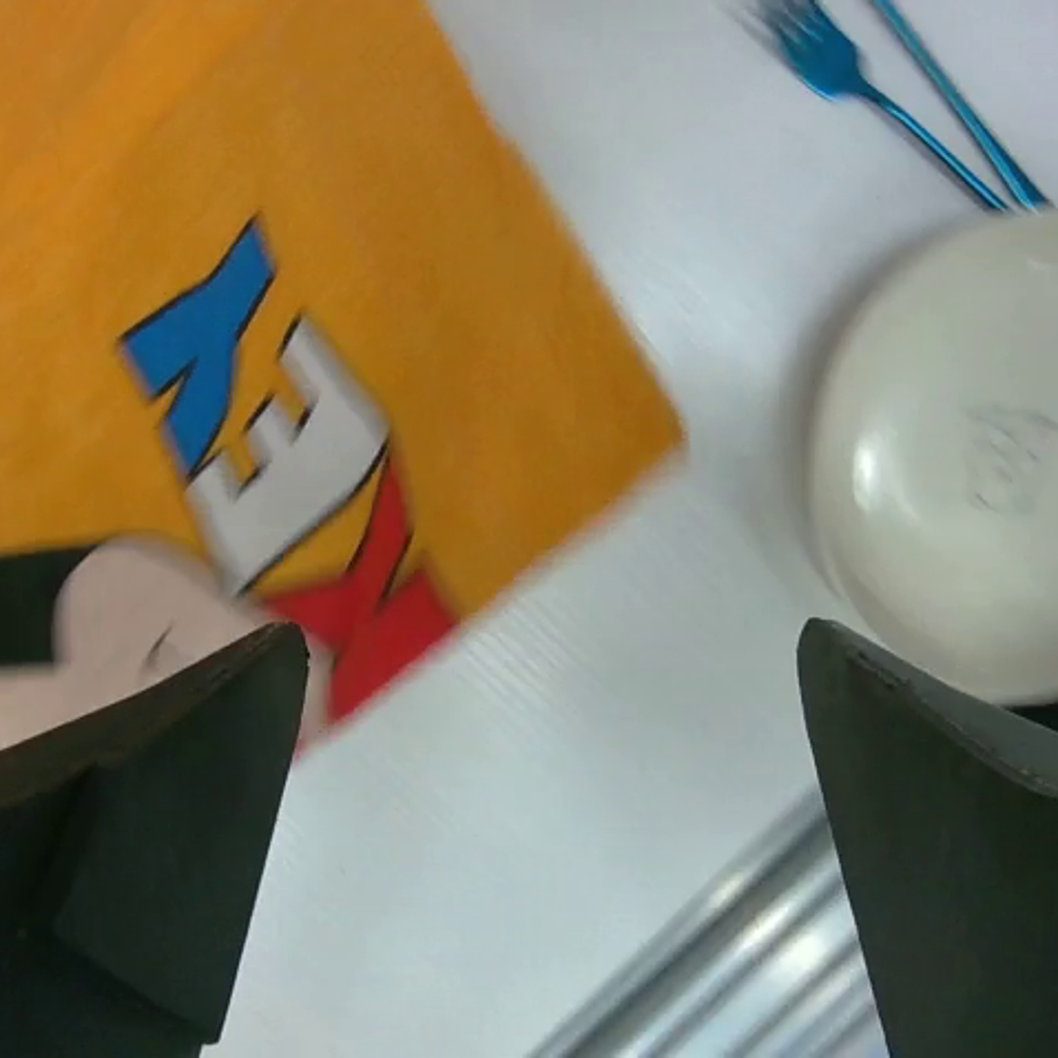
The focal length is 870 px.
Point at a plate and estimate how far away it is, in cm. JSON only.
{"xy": [1025, 448], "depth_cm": 36.7}
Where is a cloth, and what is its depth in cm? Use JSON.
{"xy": [200, 277], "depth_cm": 30.5}
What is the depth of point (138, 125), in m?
0.301
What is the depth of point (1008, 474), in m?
0.368
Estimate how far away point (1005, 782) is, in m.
0.080
